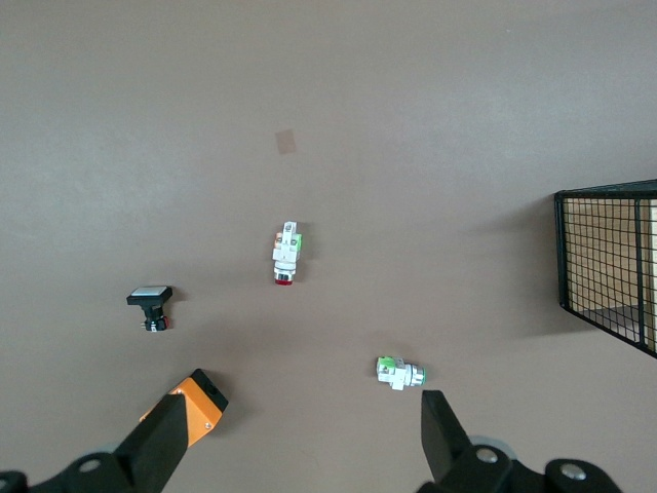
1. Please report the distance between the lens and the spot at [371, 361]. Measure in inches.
About 22.0 in from the camera.
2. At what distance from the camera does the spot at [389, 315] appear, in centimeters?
It's roughly 54.9 cm from the lens.
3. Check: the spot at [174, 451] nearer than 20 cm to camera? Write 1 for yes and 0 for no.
1
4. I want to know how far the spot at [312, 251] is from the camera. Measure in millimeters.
Looks like 542 mm.
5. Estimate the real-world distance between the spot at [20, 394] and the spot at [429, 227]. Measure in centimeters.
~65.7 cm
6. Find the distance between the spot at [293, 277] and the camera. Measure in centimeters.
54.9 cm.
